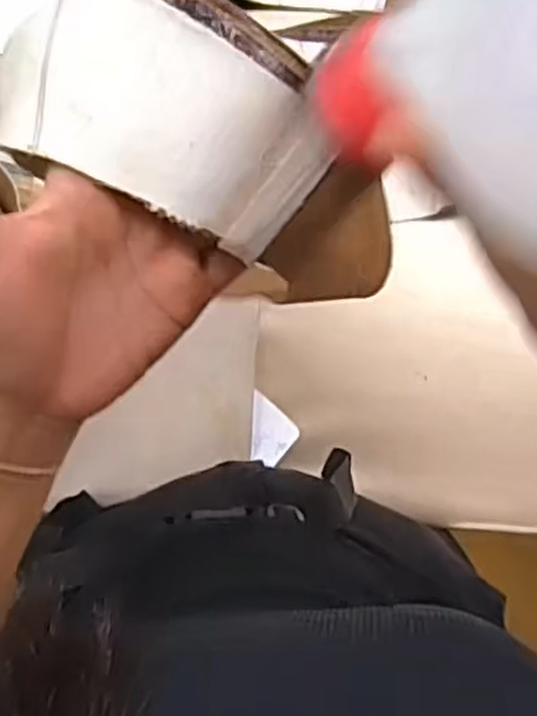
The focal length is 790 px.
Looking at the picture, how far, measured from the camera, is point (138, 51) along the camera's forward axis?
26.1 cm

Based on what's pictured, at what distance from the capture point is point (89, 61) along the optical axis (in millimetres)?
260

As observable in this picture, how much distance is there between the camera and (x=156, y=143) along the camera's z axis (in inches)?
10.41

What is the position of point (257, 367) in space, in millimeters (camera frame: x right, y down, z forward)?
(-10, 6, 651)

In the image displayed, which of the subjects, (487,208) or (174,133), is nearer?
(487,208)

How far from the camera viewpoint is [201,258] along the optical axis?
29.0 centimetres

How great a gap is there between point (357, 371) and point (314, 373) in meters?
0.036

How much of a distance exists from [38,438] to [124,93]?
130 millimetres

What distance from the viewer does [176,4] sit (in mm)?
260

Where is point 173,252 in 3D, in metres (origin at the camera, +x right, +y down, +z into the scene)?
(-0.035, -0.039, 0.284)

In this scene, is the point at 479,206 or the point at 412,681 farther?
the point at 412,681

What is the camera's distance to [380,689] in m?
0.268

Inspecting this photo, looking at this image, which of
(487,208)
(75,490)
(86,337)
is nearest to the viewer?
(487,208)

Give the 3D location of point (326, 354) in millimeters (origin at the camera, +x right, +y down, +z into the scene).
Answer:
(47, -5, 663)

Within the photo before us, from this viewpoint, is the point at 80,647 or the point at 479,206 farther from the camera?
the point at 80,647

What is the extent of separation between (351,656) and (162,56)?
21.4 cm

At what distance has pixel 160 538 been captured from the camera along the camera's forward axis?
0.460m

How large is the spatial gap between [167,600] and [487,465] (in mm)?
338

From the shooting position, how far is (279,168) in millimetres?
281

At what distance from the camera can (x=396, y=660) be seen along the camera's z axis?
278mm

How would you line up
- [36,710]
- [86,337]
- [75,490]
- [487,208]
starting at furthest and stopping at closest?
[75,490], [86,337], [36,710], [487,208]

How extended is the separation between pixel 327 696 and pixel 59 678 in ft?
0.280

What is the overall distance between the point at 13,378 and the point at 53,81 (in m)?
0.103
